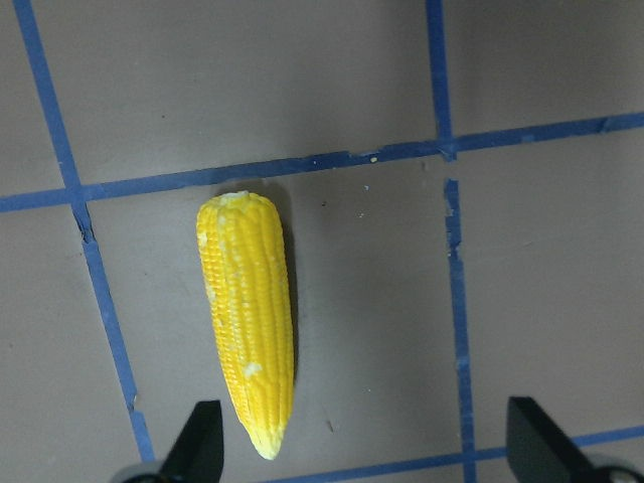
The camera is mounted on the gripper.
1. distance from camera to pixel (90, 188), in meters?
0.293
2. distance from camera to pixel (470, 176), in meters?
0.302
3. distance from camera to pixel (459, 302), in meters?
0.326
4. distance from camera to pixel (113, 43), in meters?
0.272
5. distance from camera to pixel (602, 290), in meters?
0.329
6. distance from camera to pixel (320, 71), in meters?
0.281
